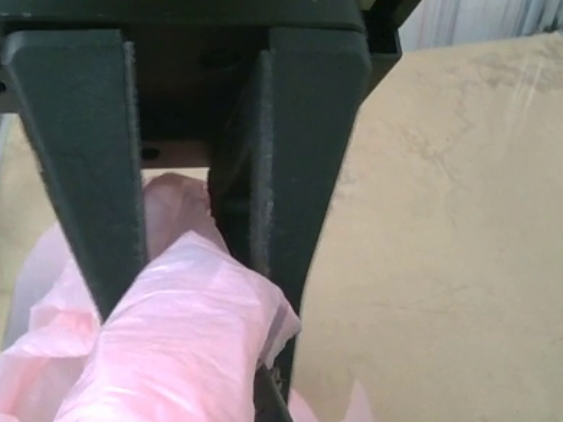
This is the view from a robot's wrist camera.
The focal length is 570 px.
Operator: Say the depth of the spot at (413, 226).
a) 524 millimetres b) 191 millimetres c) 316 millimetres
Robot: a
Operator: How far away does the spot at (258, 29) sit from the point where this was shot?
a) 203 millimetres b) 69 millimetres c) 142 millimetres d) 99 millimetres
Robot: d
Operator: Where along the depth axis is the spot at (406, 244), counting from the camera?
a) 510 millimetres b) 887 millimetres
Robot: a
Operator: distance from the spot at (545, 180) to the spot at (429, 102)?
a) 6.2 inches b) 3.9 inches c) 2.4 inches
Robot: a
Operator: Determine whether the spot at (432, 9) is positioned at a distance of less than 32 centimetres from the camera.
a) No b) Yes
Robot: a
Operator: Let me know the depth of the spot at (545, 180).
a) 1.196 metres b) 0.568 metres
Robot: b
